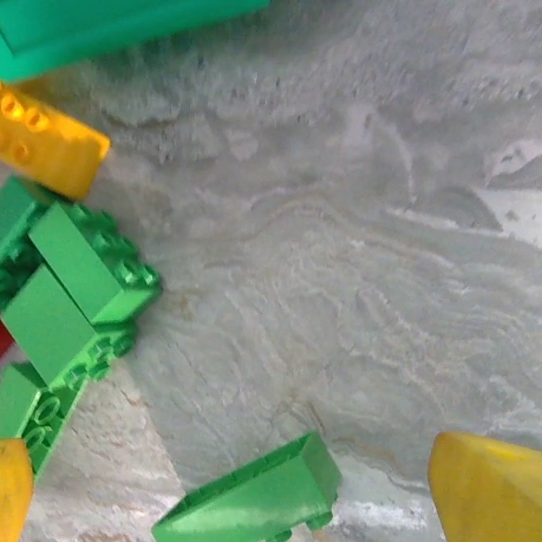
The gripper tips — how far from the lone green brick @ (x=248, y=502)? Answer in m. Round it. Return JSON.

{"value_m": 0.07}

